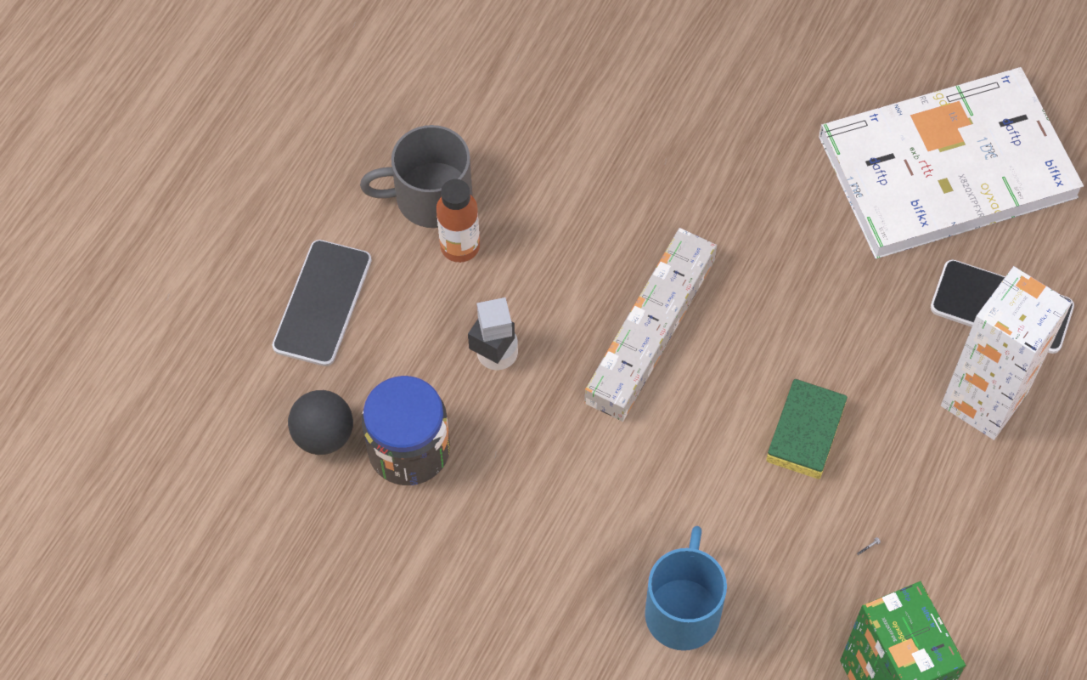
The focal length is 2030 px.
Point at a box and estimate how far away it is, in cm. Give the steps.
Position in the image: (650, 325)
Edge pixels: (630, 312), (671, 336)
Apparent size = √((671 - 630)² + (336 - 312)²) = 48 px
Physical size ≈ 5.0 cm
Distance = focal length · physical size / apparent size = 2030 · 5.0 / 48 = 211.5 cm
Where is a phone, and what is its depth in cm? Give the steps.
Position in the image: (322, 303)
Edge pixels: (293, 292), (350, 313)
Apparent size = √((350 - 293)² + (313 - 292)²) = 61 px
Physical size ≈ 6.7 cm
Distance = focal length · physical size / apparent size = 2030 · 6.7 / 61 = 223.0 cm
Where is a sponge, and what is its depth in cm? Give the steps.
Position in the image: (806, 428)
Edge pixels: (792, 470), (820, 387)
Apparent size = √((820 - 792)² + (470 - 387)²) = 88 px
Physical size ≈ 9.4 cm
Distance = focal length · physical size / apparent size = 2030 · 9.4 / 88 = 216.8 cm
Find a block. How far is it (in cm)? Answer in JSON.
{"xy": [494, 319], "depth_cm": 207.3}
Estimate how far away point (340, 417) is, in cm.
205.8
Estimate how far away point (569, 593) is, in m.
2.032
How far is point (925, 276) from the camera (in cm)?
219.3
